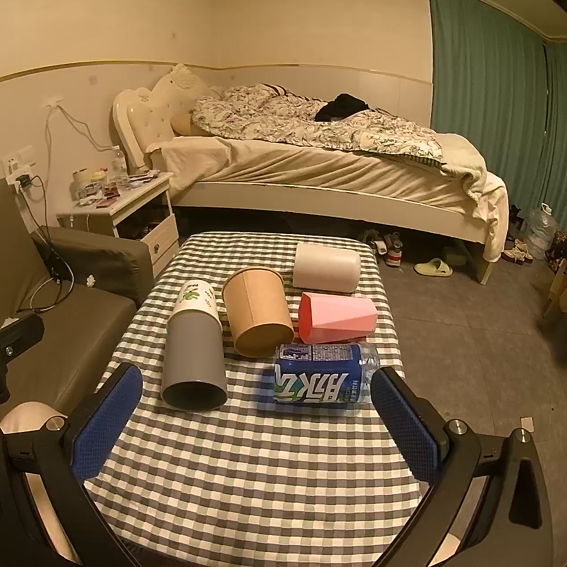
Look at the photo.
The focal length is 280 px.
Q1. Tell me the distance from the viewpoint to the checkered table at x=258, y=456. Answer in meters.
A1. 0.24 m

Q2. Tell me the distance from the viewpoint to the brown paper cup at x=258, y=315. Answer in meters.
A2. 0.31 m

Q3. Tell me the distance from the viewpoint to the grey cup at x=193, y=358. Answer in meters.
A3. 0.27 m

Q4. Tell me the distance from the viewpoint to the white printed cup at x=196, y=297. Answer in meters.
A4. 0.35 m

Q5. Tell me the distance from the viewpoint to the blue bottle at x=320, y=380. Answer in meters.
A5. 0.25 m

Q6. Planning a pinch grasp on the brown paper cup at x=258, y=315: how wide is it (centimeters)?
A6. 7 cm

